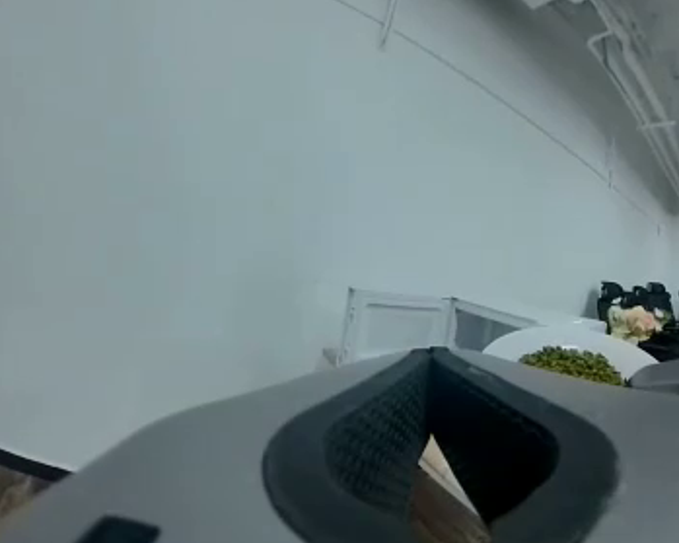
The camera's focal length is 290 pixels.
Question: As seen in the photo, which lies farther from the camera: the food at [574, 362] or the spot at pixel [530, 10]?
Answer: spot at pixel [530, 10]

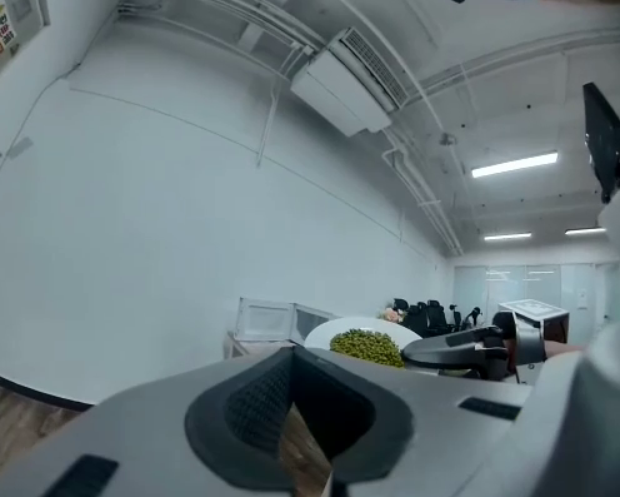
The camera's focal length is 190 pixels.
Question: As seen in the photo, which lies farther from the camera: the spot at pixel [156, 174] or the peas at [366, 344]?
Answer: spot at pixel [156, 174]

